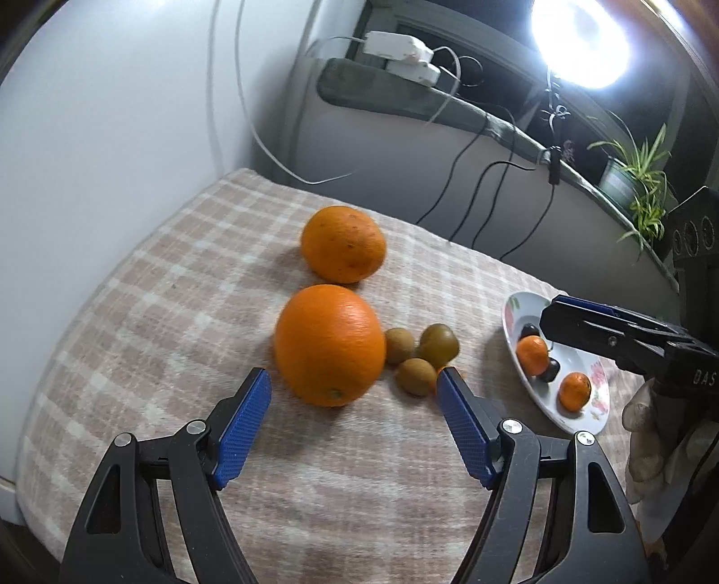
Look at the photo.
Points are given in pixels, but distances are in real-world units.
point x=326, y=231 → point x=263, y=471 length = 17.5 cm
point x=312, y=104 range from camera = 39.3 cm
point x=394, y=74 depth from viewpoint = 34.1 cm
depth reading for point x=354, y=244 = 21.5 cm
